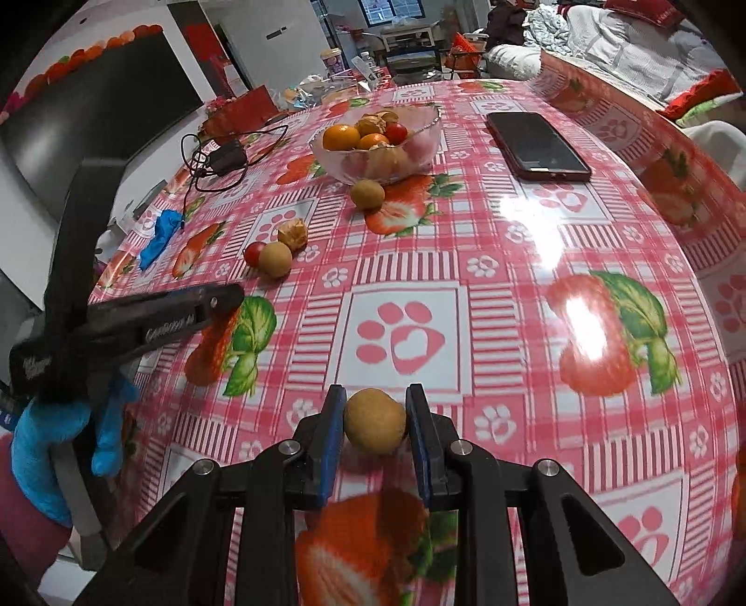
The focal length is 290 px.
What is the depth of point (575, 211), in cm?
16.8
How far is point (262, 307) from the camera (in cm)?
19.8
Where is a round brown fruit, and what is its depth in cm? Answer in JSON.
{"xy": [374, 417], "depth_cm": 10.2}
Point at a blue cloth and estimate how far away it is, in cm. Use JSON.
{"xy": [167, 223], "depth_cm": 33.8}
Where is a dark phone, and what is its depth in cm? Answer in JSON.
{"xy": [535, 150], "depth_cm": 20.6}
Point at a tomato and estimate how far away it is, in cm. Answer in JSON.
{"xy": [252, 251], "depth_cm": 21.0}
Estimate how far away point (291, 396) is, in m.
0.152
